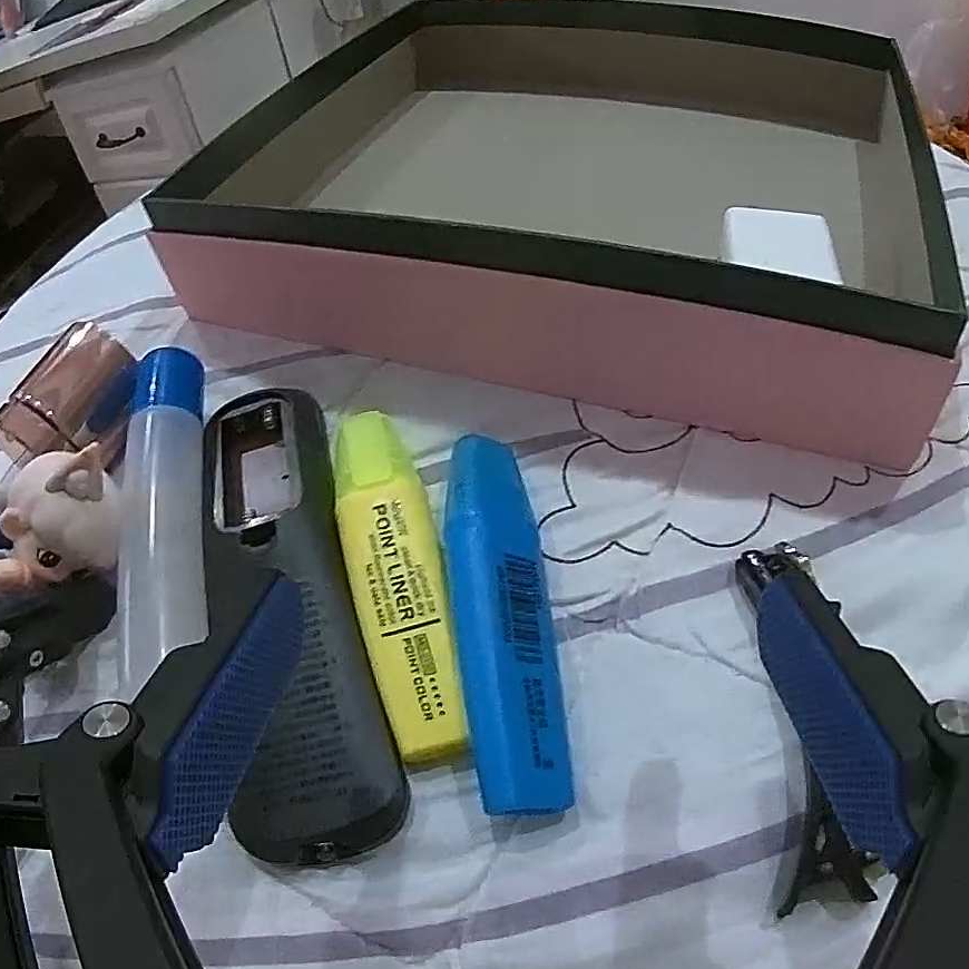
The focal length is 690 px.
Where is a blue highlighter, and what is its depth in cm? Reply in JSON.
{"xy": [505, 636], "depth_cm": 14.9}
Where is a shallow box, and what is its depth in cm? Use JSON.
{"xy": [492, 188], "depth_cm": 29.8}
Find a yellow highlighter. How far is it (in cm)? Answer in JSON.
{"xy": [381, 500], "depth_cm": 18.0}
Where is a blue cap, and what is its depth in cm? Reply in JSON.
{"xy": [170, 379], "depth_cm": 19.8}
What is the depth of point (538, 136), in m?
0.33
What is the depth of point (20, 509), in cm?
15.0
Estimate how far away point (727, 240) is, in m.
0.22
